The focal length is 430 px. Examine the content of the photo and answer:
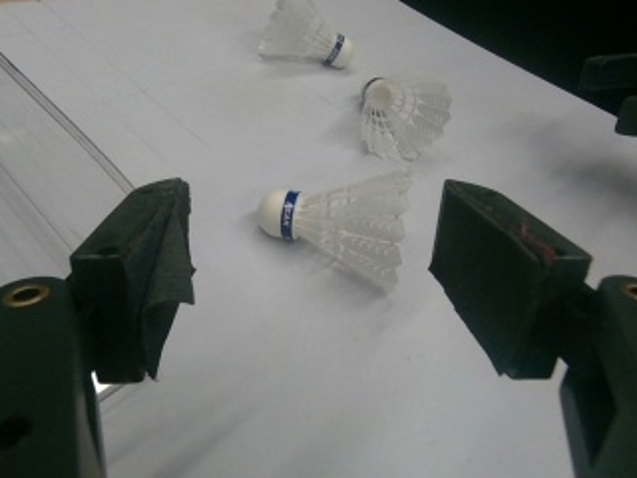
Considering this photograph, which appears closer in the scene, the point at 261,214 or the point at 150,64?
the point at 261,214

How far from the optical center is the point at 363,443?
176 mm

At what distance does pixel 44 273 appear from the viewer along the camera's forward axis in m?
0.185

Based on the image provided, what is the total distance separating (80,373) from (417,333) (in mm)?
186

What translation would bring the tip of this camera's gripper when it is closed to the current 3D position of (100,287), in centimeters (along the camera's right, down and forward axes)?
(-3.5, 1.3, -3.6)

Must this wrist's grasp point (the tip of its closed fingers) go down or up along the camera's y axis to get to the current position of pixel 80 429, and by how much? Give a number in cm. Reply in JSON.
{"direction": "down", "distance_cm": 2.7}

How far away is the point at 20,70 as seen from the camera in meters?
0.276

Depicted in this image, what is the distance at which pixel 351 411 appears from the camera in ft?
0.603

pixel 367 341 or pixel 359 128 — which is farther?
pixel 359 128

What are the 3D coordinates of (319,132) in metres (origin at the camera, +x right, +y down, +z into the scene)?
(0.000, -0.079, 0.321)

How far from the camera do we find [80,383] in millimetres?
55

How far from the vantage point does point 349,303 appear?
22.2 centimetres

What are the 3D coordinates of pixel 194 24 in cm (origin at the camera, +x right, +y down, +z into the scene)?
(-11.5, -19.7, 38.9)

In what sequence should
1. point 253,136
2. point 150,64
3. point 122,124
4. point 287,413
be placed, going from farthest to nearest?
point 150,64 > point 253,136 > point 122,124 > point 287,413

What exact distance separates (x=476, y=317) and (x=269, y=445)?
10.6 cm

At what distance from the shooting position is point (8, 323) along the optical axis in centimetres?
6.2

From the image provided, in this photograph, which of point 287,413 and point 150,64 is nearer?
point 287,413

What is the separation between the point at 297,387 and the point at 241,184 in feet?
0.422

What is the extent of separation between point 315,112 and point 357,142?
43mm

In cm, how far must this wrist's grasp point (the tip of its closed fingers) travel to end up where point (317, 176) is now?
18.1

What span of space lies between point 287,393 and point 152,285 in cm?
11.4

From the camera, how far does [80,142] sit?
9.70 inches

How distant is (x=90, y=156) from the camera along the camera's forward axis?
9.50 inches

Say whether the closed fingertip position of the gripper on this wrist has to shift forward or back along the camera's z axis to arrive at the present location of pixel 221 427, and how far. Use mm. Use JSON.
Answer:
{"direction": "forward", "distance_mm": 56}

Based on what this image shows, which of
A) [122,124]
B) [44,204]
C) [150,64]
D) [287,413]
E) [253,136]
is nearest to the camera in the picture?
[287,413]

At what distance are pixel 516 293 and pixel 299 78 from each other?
0.327m

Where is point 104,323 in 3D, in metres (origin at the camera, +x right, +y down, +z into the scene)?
(-0.038, 0.015, 0.074)
